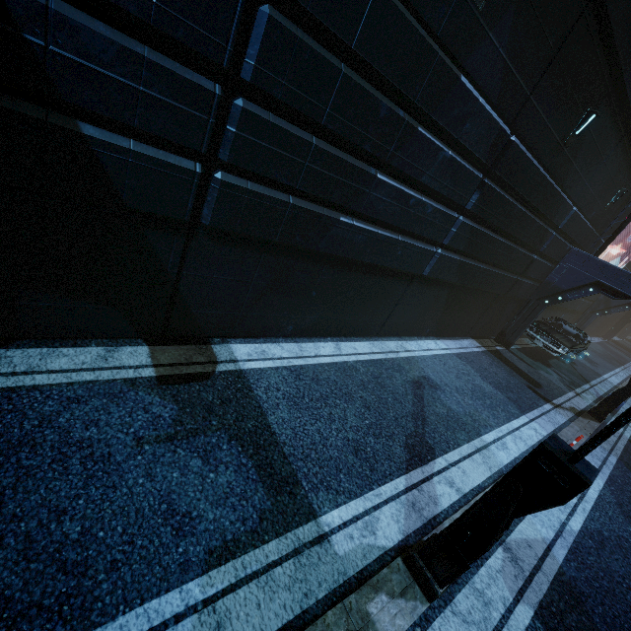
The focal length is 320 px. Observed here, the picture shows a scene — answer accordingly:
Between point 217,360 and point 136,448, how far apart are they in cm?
212

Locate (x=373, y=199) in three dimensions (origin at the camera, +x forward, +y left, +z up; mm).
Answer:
(5934, -1085, 2179)

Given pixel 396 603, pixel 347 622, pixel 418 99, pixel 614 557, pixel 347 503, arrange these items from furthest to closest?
1. pixel 614 557
2. pixel 418 99
3. pixel 347 503
4. pixel 396 603
5. pixel 347 622

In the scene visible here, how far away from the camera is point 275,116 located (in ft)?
14.0

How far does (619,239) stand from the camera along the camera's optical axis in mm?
15609

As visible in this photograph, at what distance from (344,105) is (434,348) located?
842 centimetres

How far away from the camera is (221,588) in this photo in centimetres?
315

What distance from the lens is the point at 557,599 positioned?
4.67m

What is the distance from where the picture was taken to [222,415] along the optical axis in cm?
486

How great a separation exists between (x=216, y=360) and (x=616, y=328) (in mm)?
43955

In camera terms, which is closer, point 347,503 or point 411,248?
point 347,503

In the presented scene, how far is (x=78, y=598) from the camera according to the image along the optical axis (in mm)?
2686

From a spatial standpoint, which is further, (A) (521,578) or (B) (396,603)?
(A) (521,578)

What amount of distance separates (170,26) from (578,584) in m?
9.41

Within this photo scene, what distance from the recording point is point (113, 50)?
10.1 ft

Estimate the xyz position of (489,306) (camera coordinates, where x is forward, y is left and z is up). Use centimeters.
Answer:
(1281, -707, 38)

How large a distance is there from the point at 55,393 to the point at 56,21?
3.97 m

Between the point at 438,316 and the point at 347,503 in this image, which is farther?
the point at 438,316

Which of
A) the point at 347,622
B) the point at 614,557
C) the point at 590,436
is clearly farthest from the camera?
the point at 590,436

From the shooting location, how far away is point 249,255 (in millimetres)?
5547

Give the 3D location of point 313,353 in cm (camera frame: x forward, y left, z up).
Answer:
(739, 6, -89)

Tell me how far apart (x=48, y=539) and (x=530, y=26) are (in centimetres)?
1001

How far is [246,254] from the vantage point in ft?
18.1
